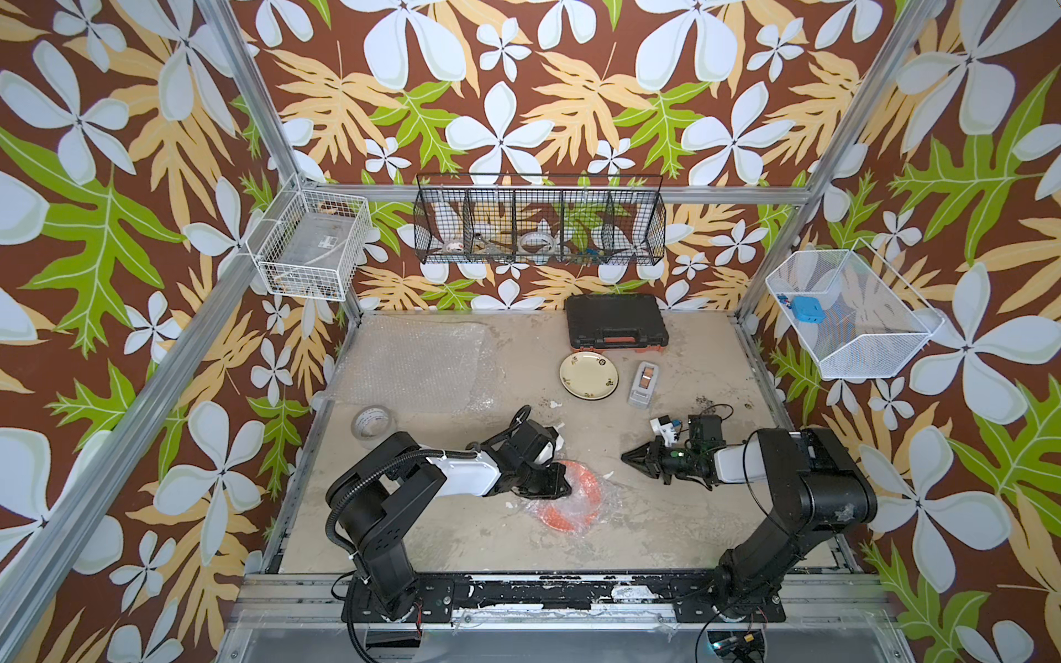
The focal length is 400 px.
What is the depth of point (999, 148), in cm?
57.7
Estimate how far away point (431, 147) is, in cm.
88.1
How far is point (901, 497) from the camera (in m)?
0.730
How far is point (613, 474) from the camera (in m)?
0.918
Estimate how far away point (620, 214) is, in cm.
97.5
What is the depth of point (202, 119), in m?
0.681
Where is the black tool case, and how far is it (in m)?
(595, 321), 1.178 m
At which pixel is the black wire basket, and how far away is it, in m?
(473, 219), 1.000 m
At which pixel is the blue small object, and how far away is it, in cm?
(807, 309), 86.8 cm
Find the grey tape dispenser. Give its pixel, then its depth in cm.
(640, 394), 101.5 cm
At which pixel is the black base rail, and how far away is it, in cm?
(695, 598), 75.5 cm
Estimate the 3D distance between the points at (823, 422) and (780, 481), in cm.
53.8
